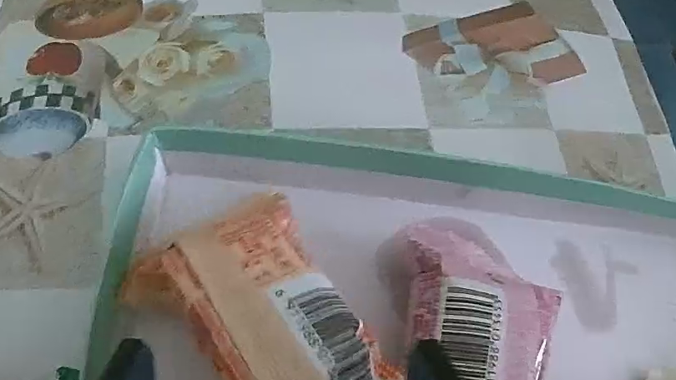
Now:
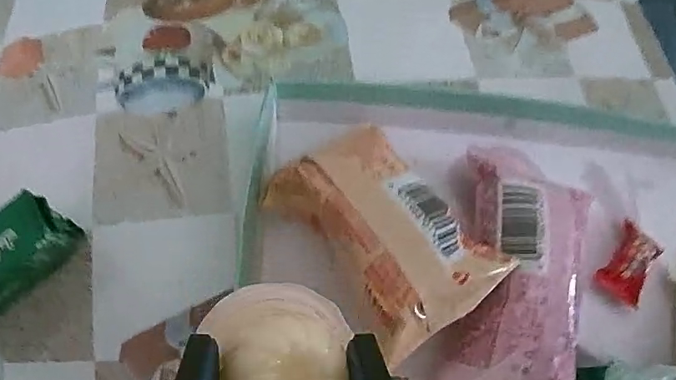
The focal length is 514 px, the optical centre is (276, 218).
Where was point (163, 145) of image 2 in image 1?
[31, 196]
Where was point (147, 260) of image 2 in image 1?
[0, 339]
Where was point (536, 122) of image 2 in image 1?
[499, 191]
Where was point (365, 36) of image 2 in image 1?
[292, 67]
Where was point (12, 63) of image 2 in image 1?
out of view
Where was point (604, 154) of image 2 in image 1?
[582, 231]
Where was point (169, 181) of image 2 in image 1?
[31, 242]
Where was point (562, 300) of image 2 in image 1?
out of view
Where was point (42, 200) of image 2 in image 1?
out of view
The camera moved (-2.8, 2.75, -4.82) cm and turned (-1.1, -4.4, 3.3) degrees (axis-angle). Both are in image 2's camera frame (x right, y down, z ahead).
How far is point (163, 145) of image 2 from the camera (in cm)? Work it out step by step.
Match in image 1: (31, 196)
Lens distortion: too large to triangulate
Estimated depth ≈ 23.9 cm
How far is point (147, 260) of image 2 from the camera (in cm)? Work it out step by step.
Match in image 1: (0, 339)
Lens distortion: too large to triangulate
Estimated depth ≈ 22.0 cm
